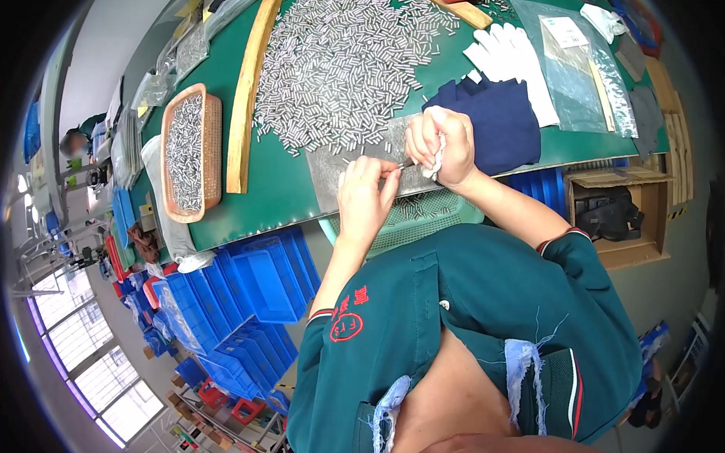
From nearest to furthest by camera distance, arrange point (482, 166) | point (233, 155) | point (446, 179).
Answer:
point (446, 179) → point (482, 166) → point (233, 155)

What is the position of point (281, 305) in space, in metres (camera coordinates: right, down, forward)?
(-0.431, 0.417, 1.146)

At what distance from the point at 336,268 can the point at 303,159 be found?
18.4cm

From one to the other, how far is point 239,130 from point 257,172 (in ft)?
0.293

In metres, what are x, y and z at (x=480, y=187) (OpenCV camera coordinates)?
(0.136, -0.046, 0.247)

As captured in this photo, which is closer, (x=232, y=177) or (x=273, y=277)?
(x=232, y=177)

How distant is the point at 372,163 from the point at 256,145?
0.242 meters

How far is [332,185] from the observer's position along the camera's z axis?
36.4cm

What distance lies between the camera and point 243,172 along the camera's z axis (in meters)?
0.397

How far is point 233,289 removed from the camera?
3.534 ft

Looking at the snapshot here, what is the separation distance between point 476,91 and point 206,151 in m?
0.472

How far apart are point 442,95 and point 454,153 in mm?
140

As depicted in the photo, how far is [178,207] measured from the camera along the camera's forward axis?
1.493 ft

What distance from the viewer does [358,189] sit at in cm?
29.1

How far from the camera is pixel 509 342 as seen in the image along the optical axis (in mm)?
121

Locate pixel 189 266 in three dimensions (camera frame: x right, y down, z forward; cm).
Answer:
(-48.0, 10.5, 51.4)

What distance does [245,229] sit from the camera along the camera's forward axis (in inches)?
17.38

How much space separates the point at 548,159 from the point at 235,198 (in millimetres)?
566

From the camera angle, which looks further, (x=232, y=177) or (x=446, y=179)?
(x=232, y=177)

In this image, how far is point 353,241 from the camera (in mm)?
310

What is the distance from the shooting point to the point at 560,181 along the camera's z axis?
0.425 m

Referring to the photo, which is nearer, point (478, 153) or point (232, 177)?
point (478, 153)

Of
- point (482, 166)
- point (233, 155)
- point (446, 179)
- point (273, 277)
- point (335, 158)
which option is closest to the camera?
point (446, 179)
